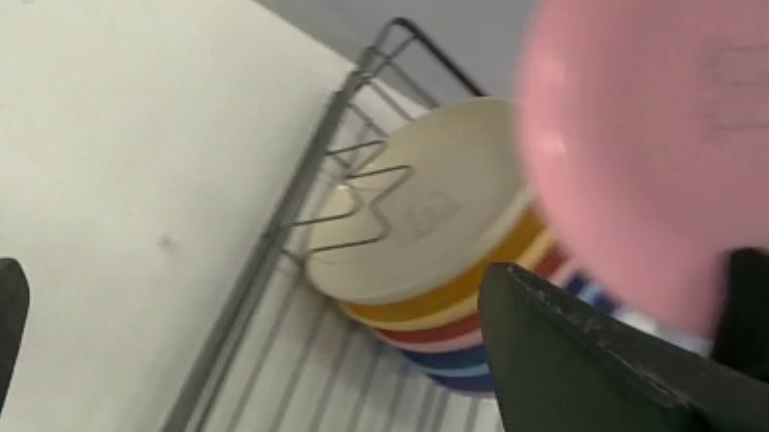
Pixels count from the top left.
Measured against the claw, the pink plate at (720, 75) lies right.
